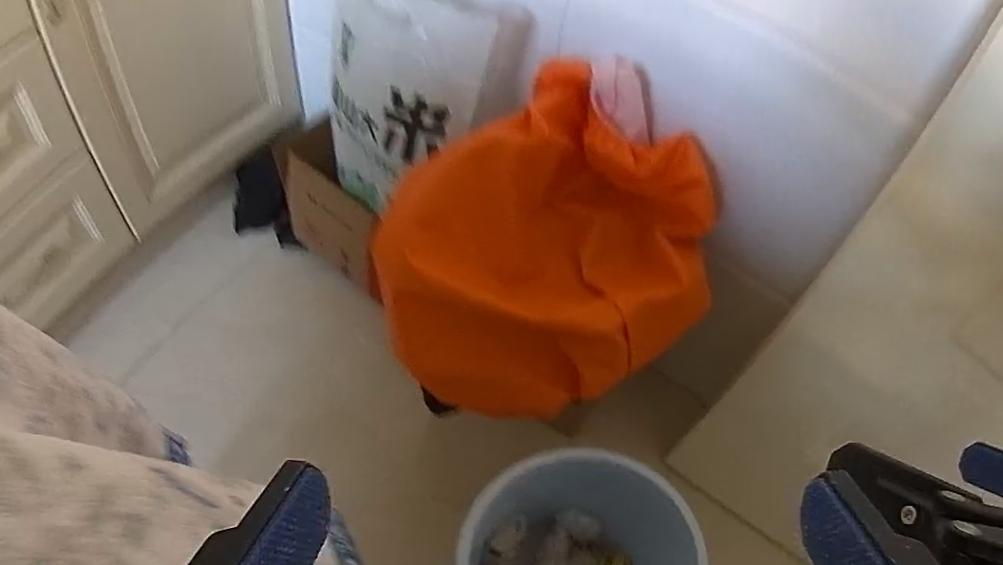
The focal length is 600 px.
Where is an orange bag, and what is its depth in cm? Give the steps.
Location: (540, 286)
Edge pixels: (403, 367), (695, 135)
Span in the image = sqrt((695 - 403)^2 + (367 - 135)^2) = 373 px
Real span: about 38.3 cm
Depth = focal length * real span / span in the image = 600 * 38.3 / 373 = 61.6 cm
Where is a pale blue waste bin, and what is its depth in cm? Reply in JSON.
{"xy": [685, 555], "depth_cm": 57.4}
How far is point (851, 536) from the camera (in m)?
0.089
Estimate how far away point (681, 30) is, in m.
0.542
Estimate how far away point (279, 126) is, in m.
1.011
